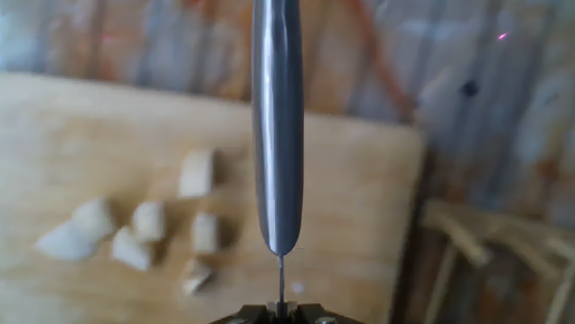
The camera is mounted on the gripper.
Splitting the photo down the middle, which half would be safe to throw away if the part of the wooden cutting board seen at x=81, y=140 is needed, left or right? Right
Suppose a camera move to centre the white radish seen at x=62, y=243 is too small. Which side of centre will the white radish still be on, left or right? Left
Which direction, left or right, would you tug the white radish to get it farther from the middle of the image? Left
